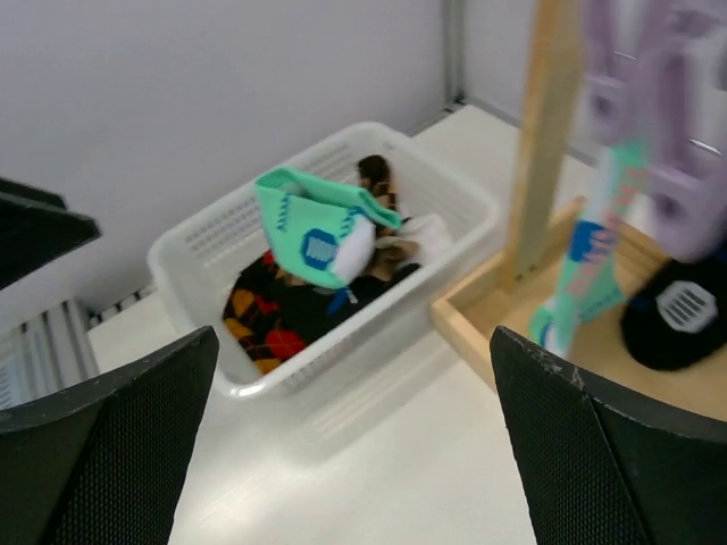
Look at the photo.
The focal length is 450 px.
Question: The dropped sock near column 319, row 227 and pixel column 524, row 209: which of them is farther from the lens?
Answer: The dropped sock near column 319, row 227.

Question: How much more distant than pixel column 46, row 83 is pixel column 136, row 185?
Answer: 123 millimetres.

Question: I want to know how far pixel column 143, row 274 is from the camera.
Answer: 690 millimetres.

Question: Compare pixel column 266, row 514 with pixel column 218, row 112: which one is closer to the camera?
Answer: Pixel column 266, row 514.

